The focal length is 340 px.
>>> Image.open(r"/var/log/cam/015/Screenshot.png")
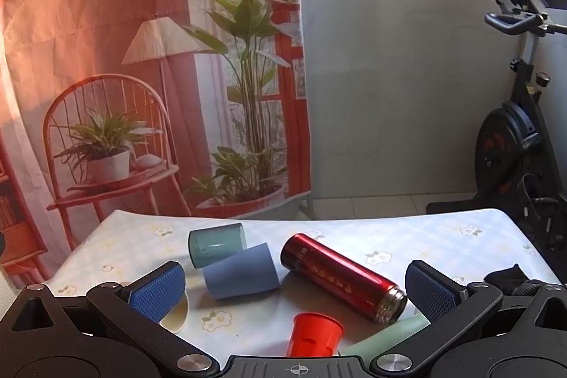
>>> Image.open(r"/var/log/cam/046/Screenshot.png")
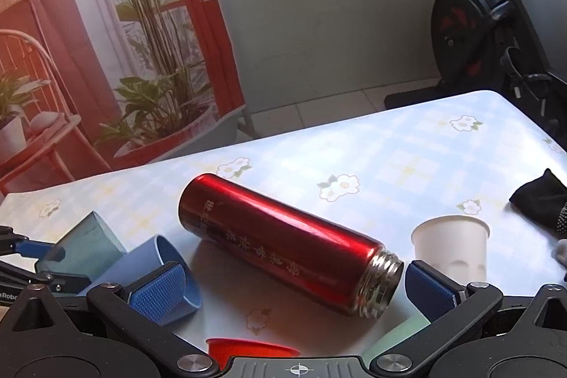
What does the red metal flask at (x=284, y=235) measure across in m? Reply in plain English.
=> In reality, the red metal flask at (x=284, y=235) is 0.056 meters wide.
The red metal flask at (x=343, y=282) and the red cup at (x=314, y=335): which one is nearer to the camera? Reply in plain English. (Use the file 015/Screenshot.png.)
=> In the depth comparison of the red metal flask at (x=343, y=282) and the red cup at (x=314, y=335), the closer one is the red cup.
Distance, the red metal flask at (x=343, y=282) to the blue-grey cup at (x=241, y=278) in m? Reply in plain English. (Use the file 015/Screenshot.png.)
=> The actual distance between the red metal flask at (x=343, y=282) and the blue-grey cup at (x=241, y=278) is close to 0.143 meters.
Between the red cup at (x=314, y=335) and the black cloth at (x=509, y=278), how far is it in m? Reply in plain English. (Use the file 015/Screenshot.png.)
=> The actual distance between the black cloth at (x=509, y=278) and the red cup at (x=314, y=335) is close to 0.328 meters.
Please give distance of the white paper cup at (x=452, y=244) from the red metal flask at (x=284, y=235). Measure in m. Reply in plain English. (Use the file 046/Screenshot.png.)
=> The white paper cup at (x=452, y=244) and the red metal flask at (x=284, y=235) sit about 0.124 meters from each other.
